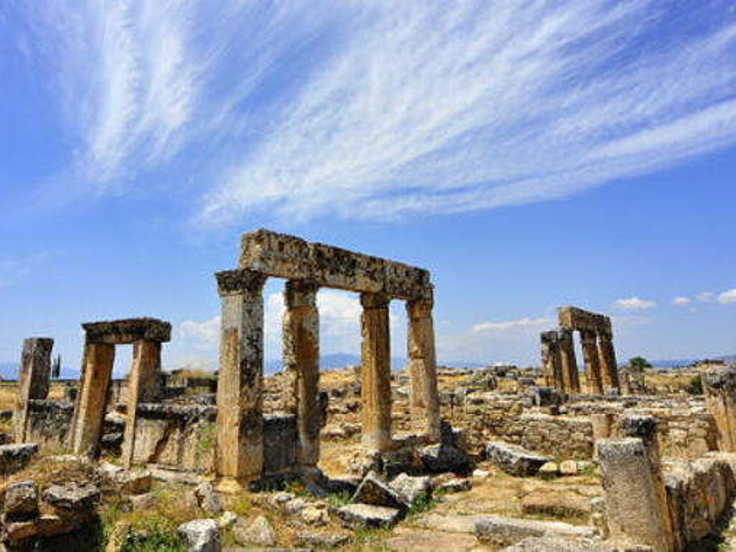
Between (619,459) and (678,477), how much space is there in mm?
1050

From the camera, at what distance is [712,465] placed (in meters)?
7.40

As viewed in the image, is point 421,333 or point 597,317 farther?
point 597,317

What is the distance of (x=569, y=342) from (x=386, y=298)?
43.6ft

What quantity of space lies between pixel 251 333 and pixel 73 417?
5.73 metres

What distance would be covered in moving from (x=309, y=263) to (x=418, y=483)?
429cm

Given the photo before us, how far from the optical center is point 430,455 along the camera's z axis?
37.7 feet

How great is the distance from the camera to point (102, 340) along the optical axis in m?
11.3

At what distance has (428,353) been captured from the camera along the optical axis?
1284cm

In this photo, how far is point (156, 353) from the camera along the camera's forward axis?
35.8 feet

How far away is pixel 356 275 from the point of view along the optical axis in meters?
11.0

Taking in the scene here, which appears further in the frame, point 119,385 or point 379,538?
point 119,385

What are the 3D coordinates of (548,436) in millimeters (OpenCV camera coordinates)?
(4062, 3674, 12322)

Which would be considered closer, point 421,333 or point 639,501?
point 639,501

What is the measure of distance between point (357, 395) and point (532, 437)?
407 inches

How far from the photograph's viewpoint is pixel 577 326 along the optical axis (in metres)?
22.4

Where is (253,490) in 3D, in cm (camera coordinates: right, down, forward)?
(-186, 345, 831)

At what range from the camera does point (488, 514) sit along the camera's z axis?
756 cm

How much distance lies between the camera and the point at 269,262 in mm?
9024

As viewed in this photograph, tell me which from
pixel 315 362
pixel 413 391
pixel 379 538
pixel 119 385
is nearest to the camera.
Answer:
pixel 379 538

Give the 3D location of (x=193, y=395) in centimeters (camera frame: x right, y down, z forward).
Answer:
(-552, 380, 1616)

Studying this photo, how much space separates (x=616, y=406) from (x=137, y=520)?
1464 centimetres

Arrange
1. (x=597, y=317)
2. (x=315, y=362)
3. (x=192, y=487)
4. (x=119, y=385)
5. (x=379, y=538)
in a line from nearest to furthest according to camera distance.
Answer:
(x=379, y=538) < (x=192, y=487) < (x=315, y=362) < (x=119, y=385) < (x=597, y=317)
